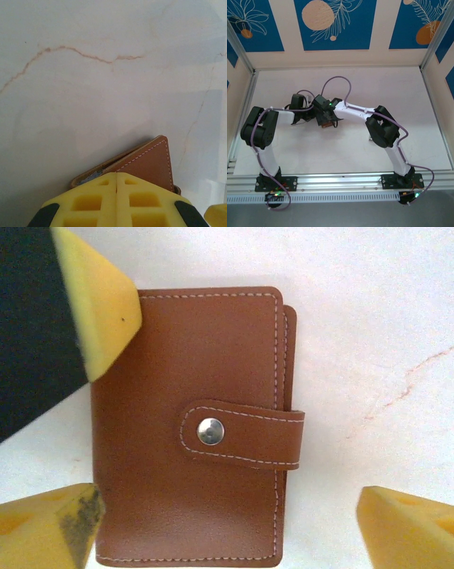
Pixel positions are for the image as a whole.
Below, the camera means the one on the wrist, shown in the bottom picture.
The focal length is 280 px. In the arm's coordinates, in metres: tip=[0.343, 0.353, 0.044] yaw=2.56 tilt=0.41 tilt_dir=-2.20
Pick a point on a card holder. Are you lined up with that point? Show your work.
Card holder: at (191, 441)
Spot straight below the gripper: (229, 487)
Offset right in the image ≈ -0.014 m
Offset up in the image ≈ 0.018 m
Image right, in the arm's axes = (cos(yaw), sin(yaw)) = (cos(2.56), sin(2.56)) = (-0.836, 0.549)
Image up, in the arm's axes = (-sin(yaw), cos(yaw)) = (-0.549, -0.836)
Move = offset right · image right + offset up · image up = -0.014 · (-0.836, 0.549) + 0.018 · (-0.549, -0.836) = (0.002, -0.023) m
New position = tip + move = (0.343, 0.353) + (0.002, -0.023) = (0.345, 0.330) m
Distance to move = √(0.002² + (-0.023)²) = 0.023 m
Lined up (within 0.02 m)? 0.023 ≥ 0.02, so no
